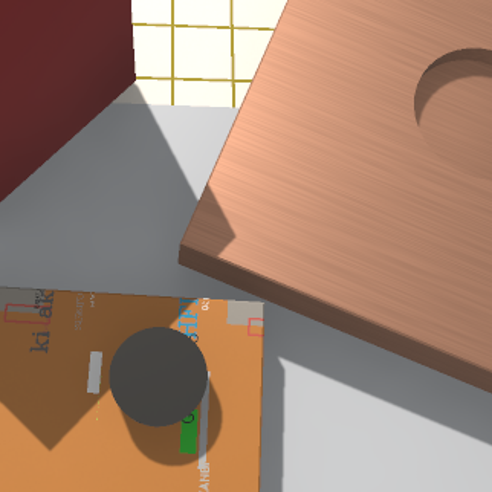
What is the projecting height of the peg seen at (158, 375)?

0.9 centimeters

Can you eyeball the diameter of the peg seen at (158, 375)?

2.2 centimeters

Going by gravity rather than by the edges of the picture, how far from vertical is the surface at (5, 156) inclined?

0 deg

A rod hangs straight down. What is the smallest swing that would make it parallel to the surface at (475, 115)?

90 deg

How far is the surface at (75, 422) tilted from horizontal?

0 deg

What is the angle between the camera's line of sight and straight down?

18 deg

